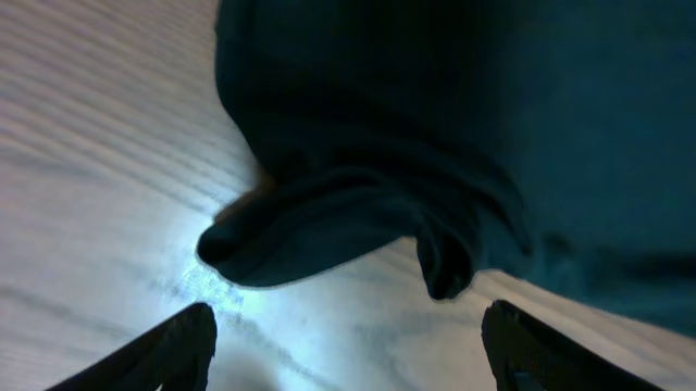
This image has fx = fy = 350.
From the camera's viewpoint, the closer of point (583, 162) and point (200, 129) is point (200, 129).
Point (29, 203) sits 0.153 m from the camera.
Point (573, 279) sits 0.195 m from the camera.
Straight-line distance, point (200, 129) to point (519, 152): 0.156 m.
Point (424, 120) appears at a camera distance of 0.170 m.
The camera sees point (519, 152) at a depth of 0.181 m.
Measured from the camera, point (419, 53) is 0.164 m away.
